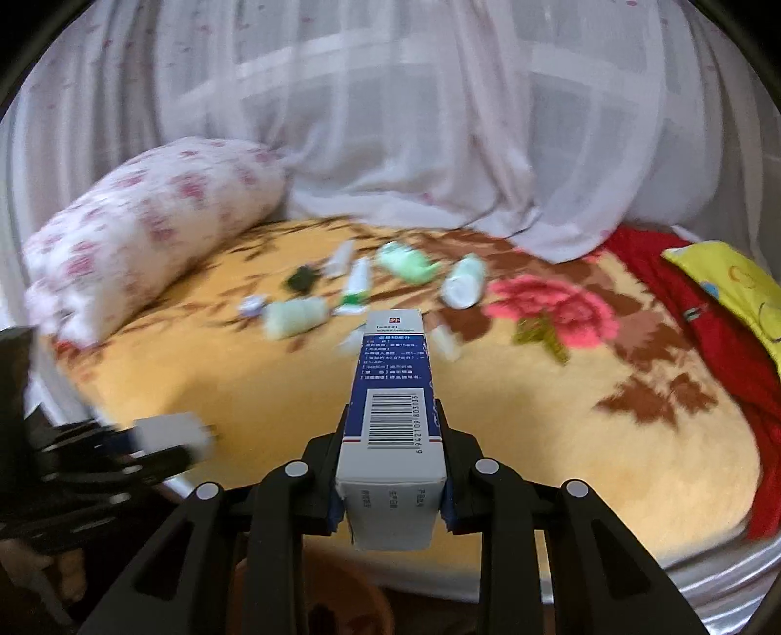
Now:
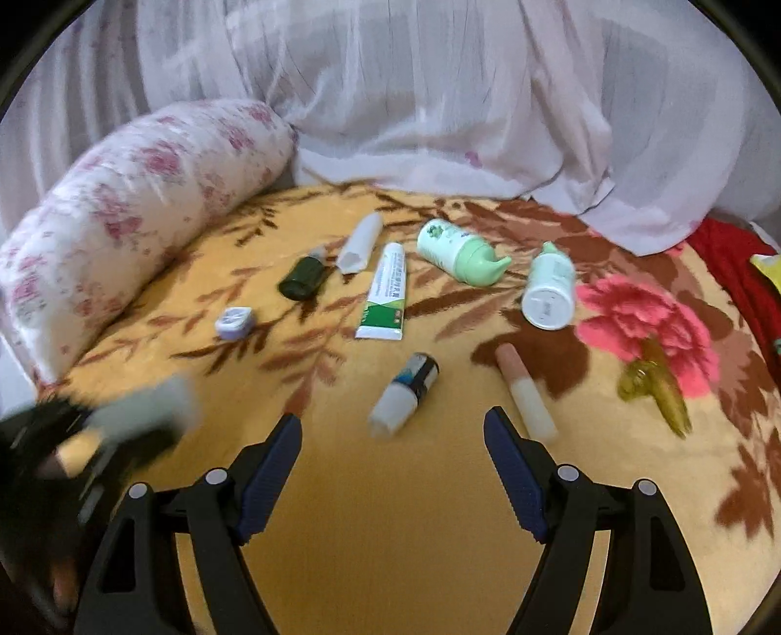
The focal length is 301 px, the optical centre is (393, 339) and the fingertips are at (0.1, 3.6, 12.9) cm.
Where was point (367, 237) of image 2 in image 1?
[344, 256]
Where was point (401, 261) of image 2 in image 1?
[367, 270]
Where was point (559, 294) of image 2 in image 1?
[465, 283]
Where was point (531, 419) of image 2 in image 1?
[440, 349]
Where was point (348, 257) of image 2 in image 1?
[330, 268]
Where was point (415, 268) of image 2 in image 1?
[378, 275]
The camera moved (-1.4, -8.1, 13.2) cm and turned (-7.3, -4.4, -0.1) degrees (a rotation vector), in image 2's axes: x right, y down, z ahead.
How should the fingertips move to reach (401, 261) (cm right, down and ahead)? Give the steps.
Match in image 1: (367, 270)
Lens distortion: small
Corrected for the turn = (367, 270) rotated by (7.3, 4.4, 0.1) degrees = (390, 228)
Shift in y = 228 − 261 = -33 px
Pixels from centre = 228 − 339 = -111 px
Depth = (focal length × move down − pixels from centre × move ahead) / shift = (301 × (-8.1) − (-111) × 13.2) / (-33) = (-2438.1 − (-1465.2)) / (-33) = -972.9 / (-33) = 29.5 cm
Right of the camera ≈ 0.8 cm
Down from the camera ≈ -7.8 cm
From the fingertips = (right, down, depth) − fingertips = (0.8, -7.8, 29.5) − (0.1, 3.6, 12.9) = (0.7, -11.4, 16.6) cm
If I closed now, would that point be between the fingertips? no
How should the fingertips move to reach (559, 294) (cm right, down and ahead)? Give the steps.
Match in image 1: (465, 283)
Lens distortion: too large to triangulate
Estimated depth ≈ 21.4 cm
Right of the camera ≈ 13.4 cm
Down from the camera ≈ -3.6 cm
From the fingertips = (right, down, depth) − fingertips = (13.4, -3.6, 21.4) − (0.1, 3.6, 12.9) = (13.3, -7.2, 8.5) cm
If I closed now, would that point be between the fingertips? no
